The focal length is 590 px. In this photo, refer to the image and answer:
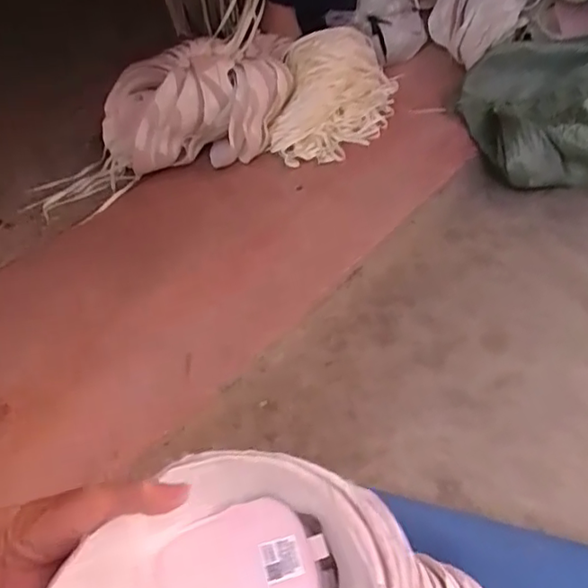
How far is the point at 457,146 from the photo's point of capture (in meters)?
1.196

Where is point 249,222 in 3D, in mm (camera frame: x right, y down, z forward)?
(-89, -143, 1172)

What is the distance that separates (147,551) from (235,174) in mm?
955

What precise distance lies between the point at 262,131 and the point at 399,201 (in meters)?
0.335

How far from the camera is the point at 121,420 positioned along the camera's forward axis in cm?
88.4

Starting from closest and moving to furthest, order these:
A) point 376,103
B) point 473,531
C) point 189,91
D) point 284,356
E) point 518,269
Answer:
point 473,531 → point 284,356 → point 518,269 → point 189,91 → point 376,103

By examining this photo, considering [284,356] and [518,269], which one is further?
[518,269]

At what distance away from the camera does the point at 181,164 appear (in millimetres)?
1225

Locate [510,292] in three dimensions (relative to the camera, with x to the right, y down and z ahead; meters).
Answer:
(0.349, -0.002, 0.947)

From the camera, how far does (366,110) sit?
4.285ft

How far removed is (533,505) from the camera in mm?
700

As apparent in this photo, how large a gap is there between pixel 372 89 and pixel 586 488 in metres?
0.969

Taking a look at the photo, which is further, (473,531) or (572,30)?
(572,30)

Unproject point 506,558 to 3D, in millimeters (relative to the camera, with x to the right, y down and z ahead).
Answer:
(227, 283, 627)

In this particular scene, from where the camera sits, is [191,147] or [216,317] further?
[191,147]

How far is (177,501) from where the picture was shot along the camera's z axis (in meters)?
0.341

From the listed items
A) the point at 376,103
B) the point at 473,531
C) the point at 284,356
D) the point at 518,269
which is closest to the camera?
the point at 473,531

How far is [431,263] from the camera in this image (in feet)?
3.318

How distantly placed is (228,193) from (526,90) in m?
0.695

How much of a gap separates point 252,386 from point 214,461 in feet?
1.493

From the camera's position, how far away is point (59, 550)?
333 mm

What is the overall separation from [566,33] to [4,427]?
146.7 cm

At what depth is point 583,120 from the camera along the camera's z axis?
101.0cm
